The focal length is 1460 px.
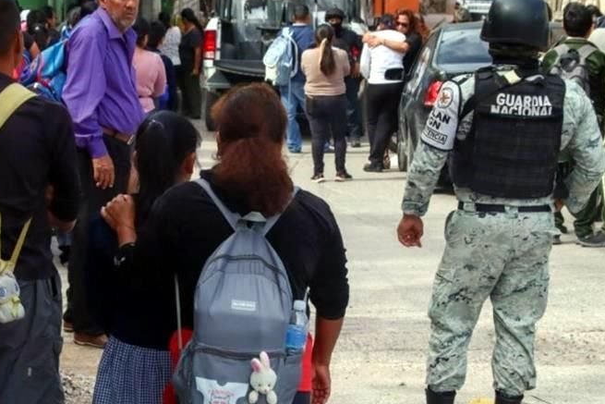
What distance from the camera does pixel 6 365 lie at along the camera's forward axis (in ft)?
14.5

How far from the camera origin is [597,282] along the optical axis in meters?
9.75

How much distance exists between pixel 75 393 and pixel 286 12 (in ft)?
47.7

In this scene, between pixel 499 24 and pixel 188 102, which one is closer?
pixel 499 24

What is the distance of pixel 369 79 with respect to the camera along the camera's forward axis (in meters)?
15.8

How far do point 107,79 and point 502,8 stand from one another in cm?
231

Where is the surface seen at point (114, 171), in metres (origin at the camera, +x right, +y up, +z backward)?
(-0.94, 0.15, -7.27)

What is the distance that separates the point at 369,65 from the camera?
15911mm

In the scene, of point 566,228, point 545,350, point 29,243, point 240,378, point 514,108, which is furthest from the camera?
point 566,228

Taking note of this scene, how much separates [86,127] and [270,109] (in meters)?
3.36

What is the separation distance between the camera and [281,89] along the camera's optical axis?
675 inches

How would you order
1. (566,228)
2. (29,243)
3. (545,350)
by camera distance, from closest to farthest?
(29,243) < (545,350) < (566,228)

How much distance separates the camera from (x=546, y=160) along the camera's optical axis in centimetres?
577

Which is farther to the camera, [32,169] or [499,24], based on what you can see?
[499,24]

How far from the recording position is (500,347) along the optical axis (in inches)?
234

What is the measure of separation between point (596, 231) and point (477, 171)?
5.86m

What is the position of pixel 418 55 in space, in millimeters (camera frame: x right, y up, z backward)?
(1188, 1500, -14937)

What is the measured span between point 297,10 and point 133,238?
548 inches

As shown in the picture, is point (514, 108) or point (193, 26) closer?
point (514, 108)

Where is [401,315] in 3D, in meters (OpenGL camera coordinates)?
(0.60, -0.68, -8.84)

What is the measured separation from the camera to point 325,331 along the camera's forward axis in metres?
4.19

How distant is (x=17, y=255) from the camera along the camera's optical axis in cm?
442

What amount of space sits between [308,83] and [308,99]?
0.53 feet
